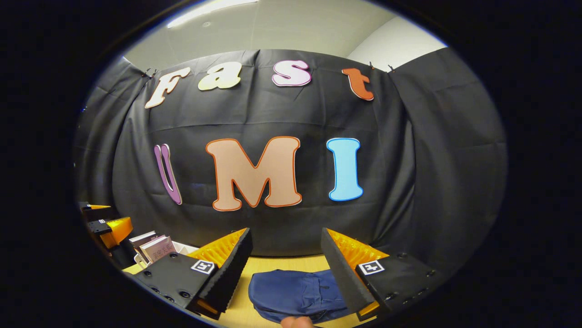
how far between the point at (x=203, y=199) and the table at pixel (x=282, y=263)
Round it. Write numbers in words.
fifty-two centimetres

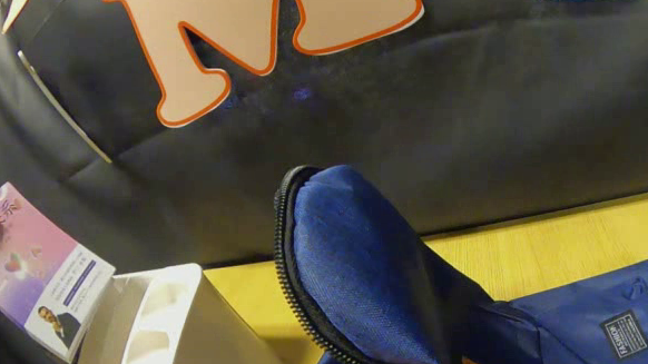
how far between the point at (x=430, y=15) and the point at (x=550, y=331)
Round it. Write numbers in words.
thirty-nine centimetres

